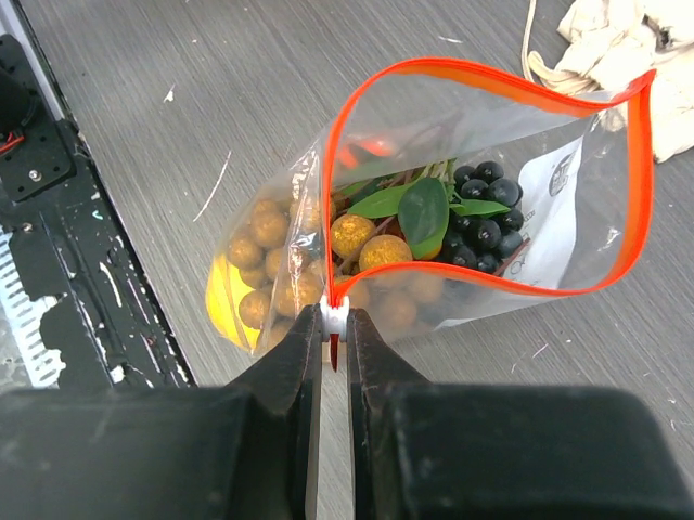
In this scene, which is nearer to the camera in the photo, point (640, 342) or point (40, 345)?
point (640, 342)

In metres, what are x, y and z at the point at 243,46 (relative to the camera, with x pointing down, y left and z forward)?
(-0.231, 0.103, 0.446)

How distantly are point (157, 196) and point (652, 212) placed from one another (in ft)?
1.49

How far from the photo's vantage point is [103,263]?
0.40 m

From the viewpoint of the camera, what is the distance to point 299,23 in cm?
44.6

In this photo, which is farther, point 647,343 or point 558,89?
point 558,89

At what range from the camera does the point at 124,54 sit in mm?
458

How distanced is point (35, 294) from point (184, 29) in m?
0.31

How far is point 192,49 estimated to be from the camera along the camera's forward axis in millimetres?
451

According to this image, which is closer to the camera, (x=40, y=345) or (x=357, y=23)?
(x=40, y=345)

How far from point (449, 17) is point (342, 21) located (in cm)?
11.0

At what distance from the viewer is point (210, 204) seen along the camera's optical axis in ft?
1.34

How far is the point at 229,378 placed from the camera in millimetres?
368

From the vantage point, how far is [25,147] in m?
0.43

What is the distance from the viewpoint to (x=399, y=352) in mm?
361

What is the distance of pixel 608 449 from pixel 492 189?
0.760 feet

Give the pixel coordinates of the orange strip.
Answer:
(477, 72)

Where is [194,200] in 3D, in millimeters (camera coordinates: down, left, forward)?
(-62, 141, 410)
